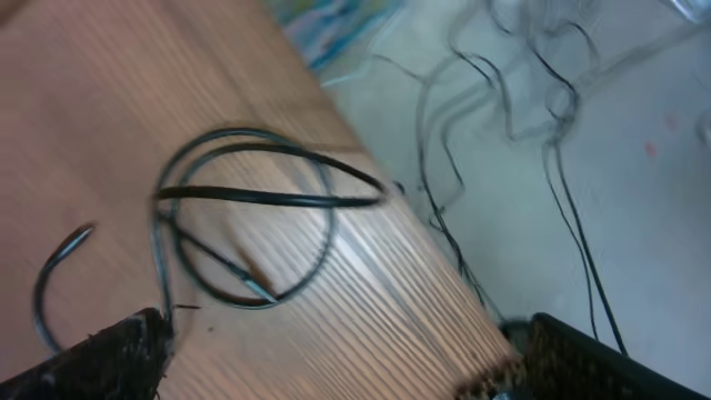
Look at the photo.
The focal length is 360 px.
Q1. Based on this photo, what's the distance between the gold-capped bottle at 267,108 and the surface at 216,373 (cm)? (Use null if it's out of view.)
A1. null

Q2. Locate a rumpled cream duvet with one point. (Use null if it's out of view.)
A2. null

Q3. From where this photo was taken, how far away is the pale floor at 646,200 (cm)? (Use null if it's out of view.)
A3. 103

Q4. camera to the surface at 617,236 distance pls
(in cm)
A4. 105

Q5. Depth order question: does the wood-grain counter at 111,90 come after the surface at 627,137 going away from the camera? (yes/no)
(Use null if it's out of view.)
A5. No.

